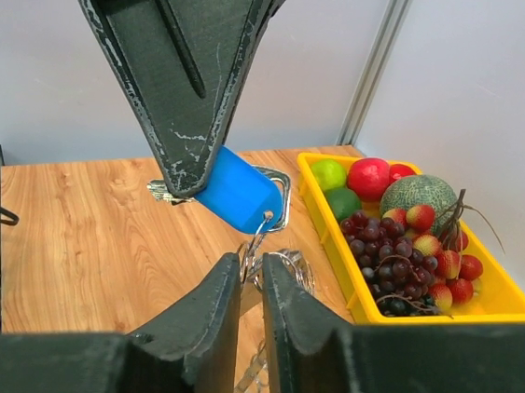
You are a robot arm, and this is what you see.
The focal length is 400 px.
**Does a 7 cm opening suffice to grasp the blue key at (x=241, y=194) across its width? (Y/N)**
Y

